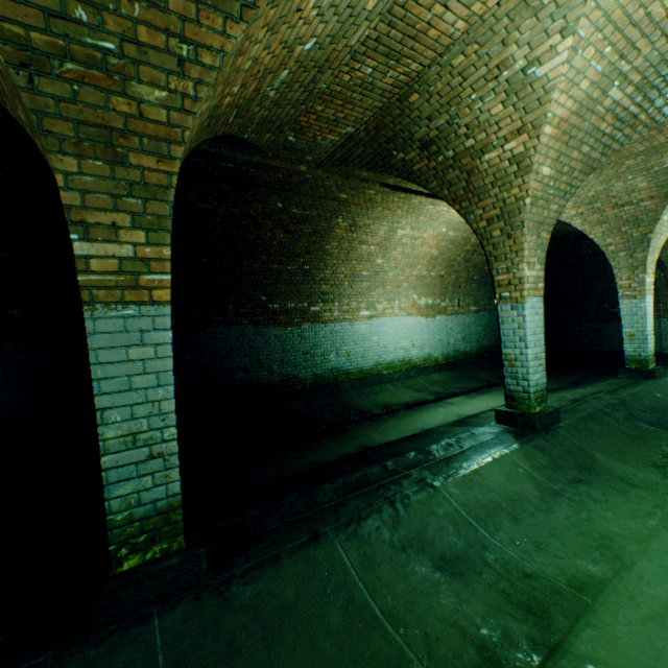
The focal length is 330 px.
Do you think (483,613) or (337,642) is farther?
(483,613)

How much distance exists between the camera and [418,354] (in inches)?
418

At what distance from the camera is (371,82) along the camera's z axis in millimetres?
3773

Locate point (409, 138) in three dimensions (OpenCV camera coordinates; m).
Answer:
(1.05, -2.70, 4.61)

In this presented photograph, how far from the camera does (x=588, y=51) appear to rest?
3.23 m

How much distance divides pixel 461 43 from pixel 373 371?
7428 millimetres

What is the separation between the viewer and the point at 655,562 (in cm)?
275

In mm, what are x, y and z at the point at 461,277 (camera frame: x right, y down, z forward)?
(4408, -1961, 11516)

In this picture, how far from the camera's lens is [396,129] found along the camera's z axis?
454 centimetres

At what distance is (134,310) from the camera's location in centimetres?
212

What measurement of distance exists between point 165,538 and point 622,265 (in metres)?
9.88

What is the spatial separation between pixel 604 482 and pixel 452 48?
492cm

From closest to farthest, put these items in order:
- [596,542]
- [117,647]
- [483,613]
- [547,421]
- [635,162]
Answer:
[117,647] → [483,613] → [596,542] → [547,421] → [635,162]

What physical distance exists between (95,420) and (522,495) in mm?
6804

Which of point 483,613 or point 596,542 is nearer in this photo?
point 483,613

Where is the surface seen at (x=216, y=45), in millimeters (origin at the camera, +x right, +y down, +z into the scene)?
(-722, -1774, 2053)

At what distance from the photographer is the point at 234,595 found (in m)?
2.16

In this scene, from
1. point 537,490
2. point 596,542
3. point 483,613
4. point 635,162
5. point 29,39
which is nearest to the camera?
point 29,39

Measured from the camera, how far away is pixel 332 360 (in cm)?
886

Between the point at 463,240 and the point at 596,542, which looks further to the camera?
the point at 463,240

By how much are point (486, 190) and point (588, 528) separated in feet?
13.5

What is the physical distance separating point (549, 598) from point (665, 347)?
12.4 metres

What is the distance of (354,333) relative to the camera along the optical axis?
926 cm
